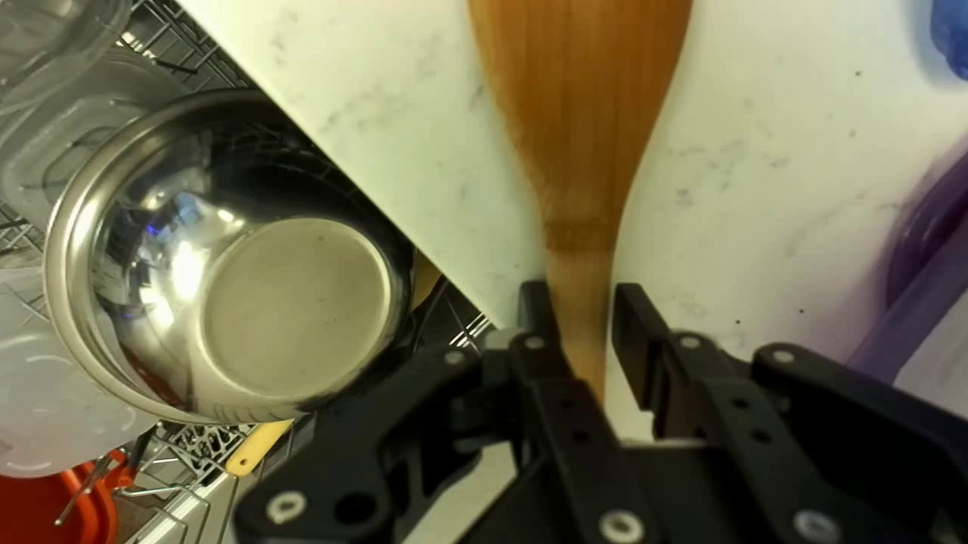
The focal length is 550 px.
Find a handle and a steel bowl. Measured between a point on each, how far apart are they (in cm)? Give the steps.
Handle: pixel (260, 440), depth ≈ 56.6 cm
Steel bowl: pixel (230, 263), depth ≈ 35.5 cm
Difference in the image plane ≈ 19.0 cm
Depth difference = 56.6 − 35.5 = 21.1 cm
Straight-line distance = √(difference in the image plane² + depth difference²) = √(19.0² + 21.1²) = 28.4 cm
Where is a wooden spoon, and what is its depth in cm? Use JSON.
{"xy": [579, 55], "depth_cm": 14.6}
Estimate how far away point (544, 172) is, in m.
0.154
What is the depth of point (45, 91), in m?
0.364
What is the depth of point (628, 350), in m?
0.155
